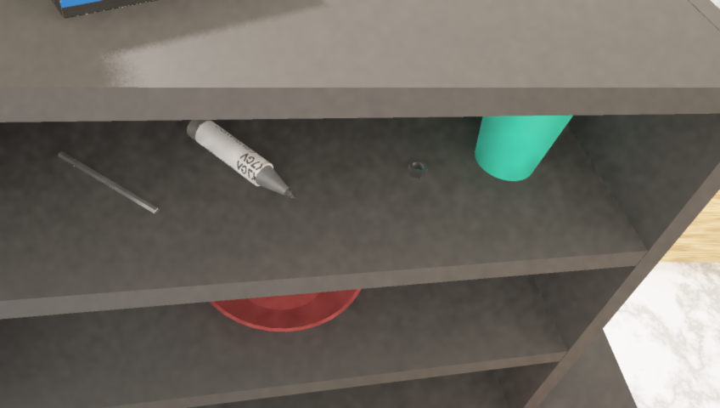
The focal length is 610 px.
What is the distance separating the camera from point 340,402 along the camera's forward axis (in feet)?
2.095

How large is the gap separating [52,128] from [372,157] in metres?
0.230

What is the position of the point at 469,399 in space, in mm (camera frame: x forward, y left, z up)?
(663, -118, -212)

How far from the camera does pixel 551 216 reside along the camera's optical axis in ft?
1.488

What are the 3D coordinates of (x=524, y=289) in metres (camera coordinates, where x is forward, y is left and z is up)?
(0.591, -0.158, -0.082)

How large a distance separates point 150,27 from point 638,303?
1699 mm

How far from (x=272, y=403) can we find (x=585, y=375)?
0.370 meters

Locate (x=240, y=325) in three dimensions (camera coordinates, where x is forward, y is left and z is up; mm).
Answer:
(516, 100, -103)

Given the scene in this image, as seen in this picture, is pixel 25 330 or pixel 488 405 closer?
pixel 25 330

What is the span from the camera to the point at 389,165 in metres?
0.464

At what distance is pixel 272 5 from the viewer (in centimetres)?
31.5

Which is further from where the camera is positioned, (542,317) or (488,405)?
(488,405)

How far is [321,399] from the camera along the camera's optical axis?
0.637m

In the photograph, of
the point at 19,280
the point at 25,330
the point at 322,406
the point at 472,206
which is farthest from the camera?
the point at 322,406

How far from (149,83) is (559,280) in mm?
421

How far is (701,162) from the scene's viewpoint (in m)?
0.393

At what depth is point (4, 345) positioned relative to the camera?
47.3cm

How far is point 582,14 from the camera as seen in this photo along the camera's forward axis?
0.363 m

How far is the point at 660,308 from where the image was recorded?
170.2cm

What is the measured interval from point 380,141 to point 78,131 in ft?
0.725

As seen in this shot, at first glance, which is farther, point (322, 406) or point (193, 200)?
point (322, 406)

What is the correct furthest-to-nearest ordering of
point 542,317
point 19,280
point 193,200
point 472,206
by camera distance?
point 542,317
point 472,206
point 193,200
point 19,280

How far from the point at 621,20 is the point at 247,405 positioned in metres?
0.486
